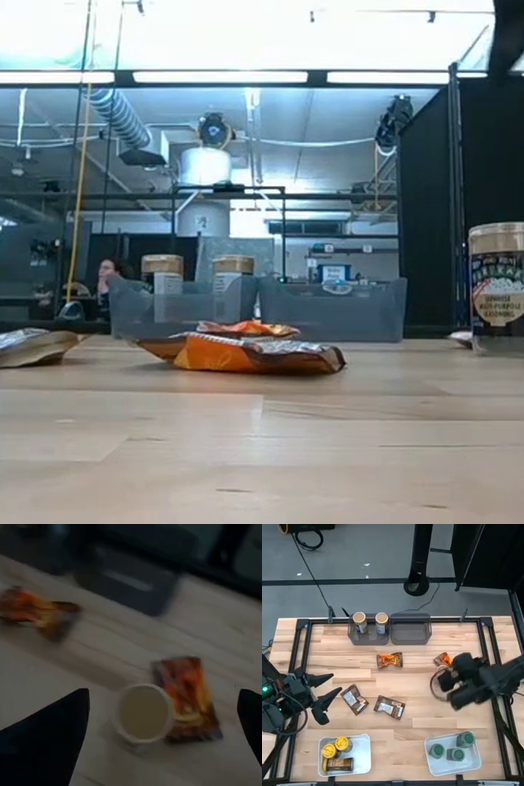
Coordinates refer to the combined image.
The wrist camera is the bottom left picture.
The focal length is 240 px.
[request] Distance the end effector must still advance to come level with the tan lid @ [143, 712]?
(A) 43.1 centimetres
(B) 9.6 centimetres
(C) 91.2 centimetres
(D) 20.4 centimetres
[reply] B
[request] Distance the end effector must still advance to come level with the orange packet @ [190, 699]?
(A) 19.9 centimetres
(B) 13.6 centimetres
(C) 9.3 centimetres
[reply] A
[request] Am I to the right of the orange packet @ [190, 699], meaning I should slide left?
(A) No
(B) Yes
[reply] A
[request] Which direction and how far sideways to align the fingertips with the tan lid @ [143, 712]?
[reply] 1.2 centimetres left
